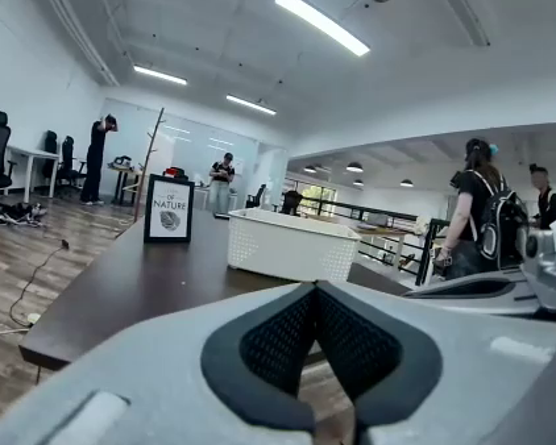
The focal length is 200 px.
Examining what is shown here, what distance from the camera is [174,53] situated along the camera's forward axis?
3.494 meters

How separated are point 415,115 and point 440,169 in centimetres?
183.5

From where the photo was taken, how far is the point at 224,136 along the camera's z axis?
502.8 centimetres

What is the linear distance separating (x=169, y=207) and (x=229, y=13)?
3787 millimetres

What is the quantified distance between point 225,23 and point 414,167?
500.5 cm

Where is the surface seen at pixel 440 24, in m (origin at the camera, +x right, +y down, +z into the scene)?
(2.028, -2.539, 1.244)

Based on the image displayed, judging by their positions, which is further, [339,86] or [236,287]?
[339,86]

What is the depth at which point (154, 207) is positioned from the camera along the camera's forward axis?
59.8cm

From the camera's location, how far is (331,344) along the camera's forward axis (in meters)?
0.093

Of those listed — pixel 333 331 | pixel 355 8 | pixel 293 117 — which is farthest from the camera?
pixel 293 117

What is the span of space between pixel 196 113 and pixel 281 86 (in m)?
2.319

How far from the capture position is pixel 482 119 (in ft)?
4.726

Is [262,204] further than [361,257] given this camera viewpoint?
Yes

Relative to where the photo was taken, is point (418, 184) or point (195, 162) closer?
point (418, 184)

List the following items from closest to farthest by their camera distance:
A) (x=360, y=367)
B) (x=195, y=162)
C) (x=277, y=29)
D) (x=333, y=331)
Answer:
(x=360, y=367) < (x=333, y=331) < (x=277, y=29) < (x=195, y=162)

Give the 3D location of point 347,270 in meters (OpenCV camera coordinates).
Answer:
(0.176, 0.130, 0.503)

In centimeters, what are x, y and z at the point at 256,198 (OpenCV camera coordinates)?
(-60.8, -66.2, 554.8)

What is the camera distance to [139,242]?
22.06 inches

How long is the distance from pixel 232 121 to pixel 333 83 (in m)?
2.883

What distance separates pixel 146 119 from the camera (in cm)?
423.8

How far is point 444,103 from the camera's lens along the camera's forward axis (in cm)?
185.4

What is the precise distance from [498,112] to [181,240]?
3230 mm

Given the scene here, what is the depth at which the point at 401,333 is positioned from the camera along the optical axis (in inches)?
2.22
